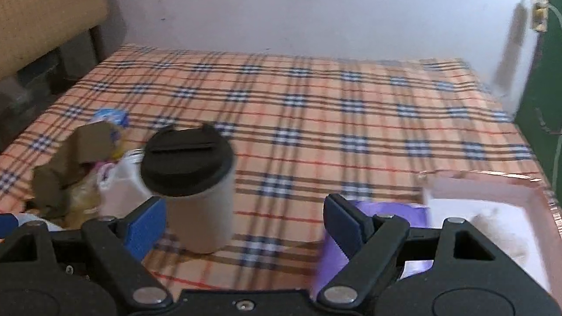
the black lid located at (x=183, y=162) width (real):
75 millimetres.
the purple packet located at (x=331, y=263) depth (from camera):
219 millimetres.
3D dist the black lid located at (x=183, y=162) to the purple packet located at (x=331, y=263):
136 millimetres.
